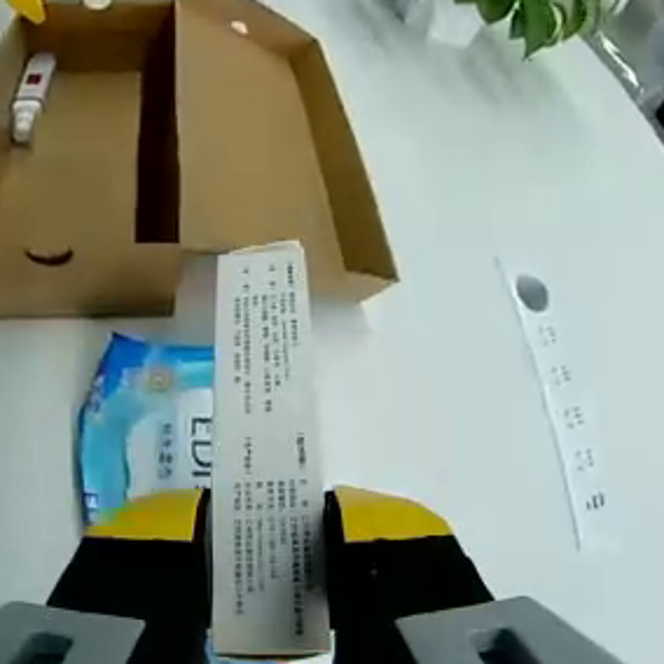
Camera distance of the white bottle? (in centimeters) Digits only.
39.0
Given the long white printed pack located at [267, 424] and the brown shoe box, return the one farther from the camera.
brown shoe box
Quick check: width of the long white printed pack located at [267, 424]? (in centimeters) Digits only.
2.6
